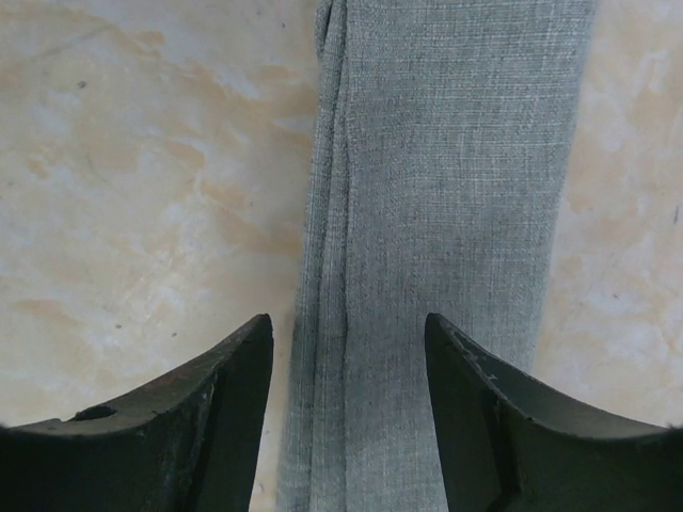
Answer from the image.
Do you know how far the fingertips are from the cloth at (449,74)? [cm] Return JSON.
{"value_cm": 8.7}
